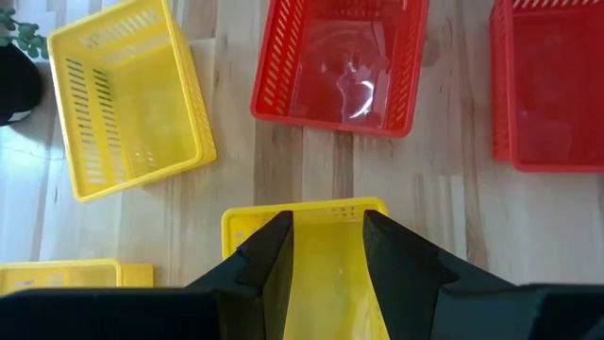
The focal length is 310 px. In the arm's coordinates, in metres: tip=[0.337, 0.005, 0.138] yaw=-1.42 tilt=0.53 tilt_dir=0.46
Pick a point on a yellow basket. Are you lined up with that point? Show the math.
Yellow basket: pixel (326, 283)
Spot straight below the gripper: (349, 223)
Error right in the image ≈ -0.021 m
Error up in the image ≈ -0.050 m
Image right, in the arm's axes = (cos(yaw), sin(yaw)) = (cos(-1.42), sin(-1.42)) = (0.150, -0.989)
Image up, in the arm's axes = (-sin(yaw), cos(yaw)) = (0.989, 0.150)
Move = error right · image right + error up · image up = -0.021 · (0.150, -0.989) + (-0.050) · (0.989, 0.150) = (-0.053, 0.013) m
Goal = tip + move = (0.337, 0.005) + (-0.053, 0.013) = (0.284, 0.018) m
Length of the move = √((-0.053)² + 0.013²) = 0.055 m
Lined up (within 0.02 m)? 0.055 ≥ 0.02, so no
